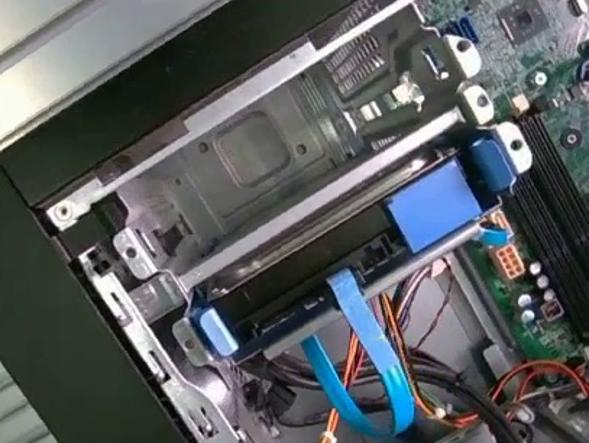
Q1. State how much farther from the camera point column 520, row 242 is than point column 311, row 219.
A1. 14.9 centimeters

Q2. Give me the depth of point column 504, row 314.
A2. 35.8 centimeters

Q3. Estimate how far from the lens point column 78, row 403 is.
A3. 17.0 centimeters

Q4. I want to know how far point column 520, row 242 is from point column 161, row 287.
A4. 23.5 centimeters

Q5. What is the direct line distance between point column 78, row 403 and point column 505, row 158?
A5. 15.8 centimeters

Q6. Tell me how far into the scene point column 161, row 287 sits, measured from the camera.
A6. 19.3 centimeters

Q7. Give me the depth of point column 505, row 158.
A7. 19.6 centimeters

